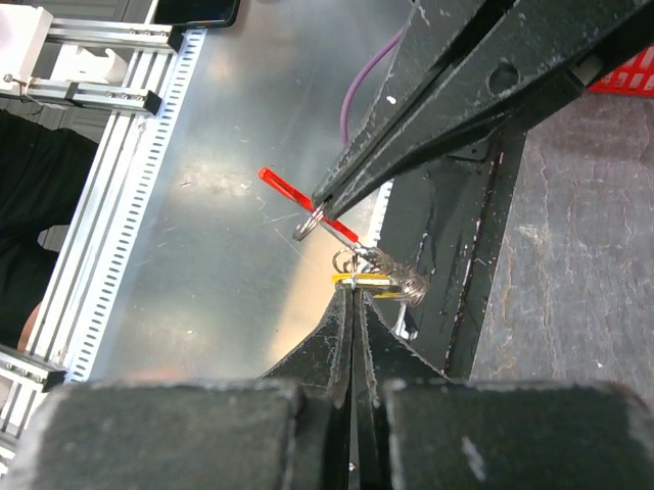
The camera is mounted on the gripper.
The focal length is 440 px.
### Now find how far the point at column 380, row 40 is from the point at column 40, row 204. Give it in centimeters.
69.6 centimeters

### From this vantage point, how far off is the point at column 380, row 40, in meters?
0.596 meters

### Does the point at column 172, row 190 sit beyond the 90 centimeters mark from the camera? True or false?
false

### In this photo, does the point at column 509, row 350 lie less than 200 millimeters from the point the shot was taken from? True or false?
false

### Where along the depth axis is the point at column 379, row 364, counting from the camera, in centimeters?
8.4 centimeters

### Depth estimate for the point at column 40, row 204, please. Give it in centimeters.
86.1 centimeters

